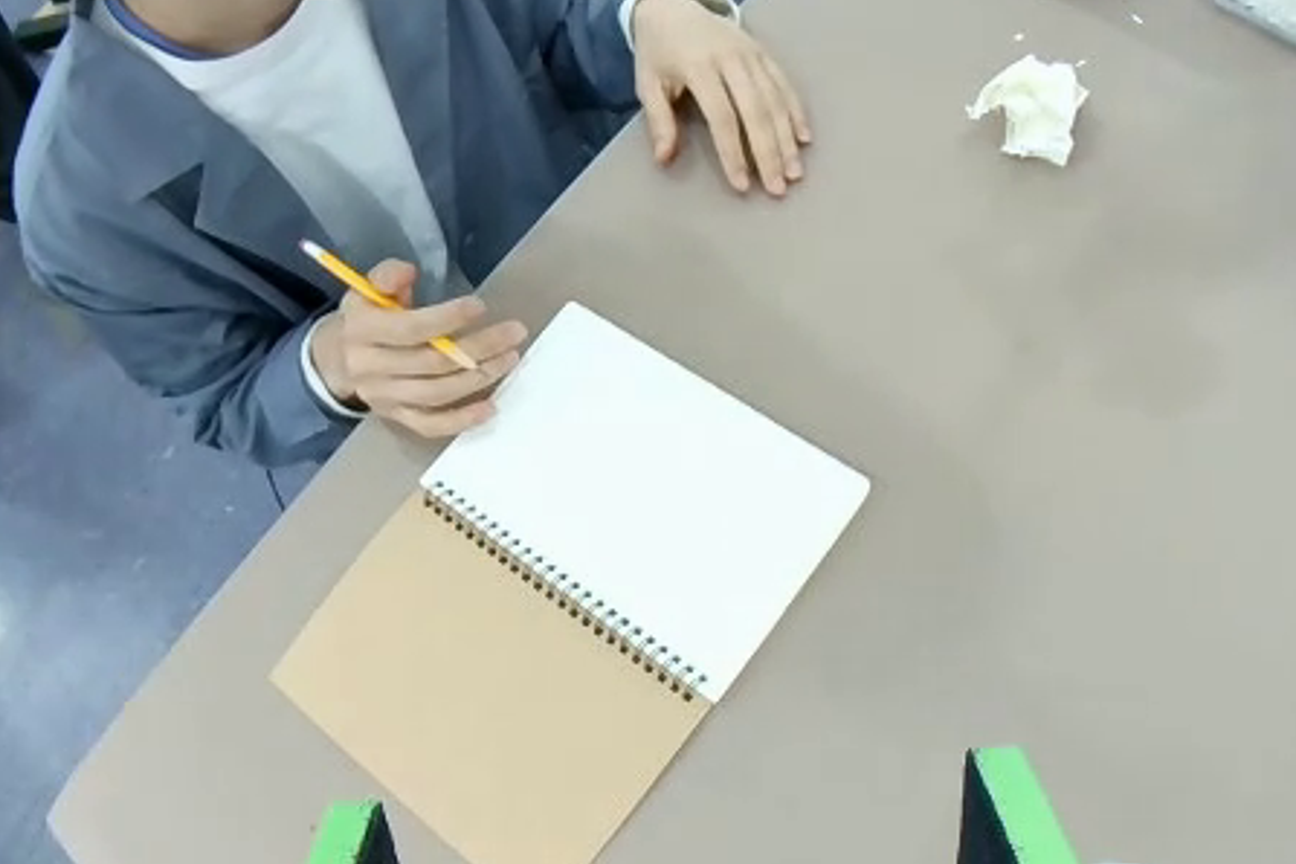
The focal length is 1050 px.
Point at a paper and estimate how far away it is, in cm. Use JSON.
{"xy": [1042, 94], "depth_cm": 58.7}
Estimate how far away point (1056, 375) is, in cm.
54.0
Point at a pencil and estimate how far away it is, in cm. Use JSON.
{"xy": [346, 273], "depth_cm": 56.0}
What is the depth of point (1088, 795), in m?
0.462
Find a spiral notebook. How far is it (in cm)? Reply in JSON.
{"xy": [520, 650], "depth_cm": 54.9}
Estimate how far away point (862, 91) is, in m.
0.632
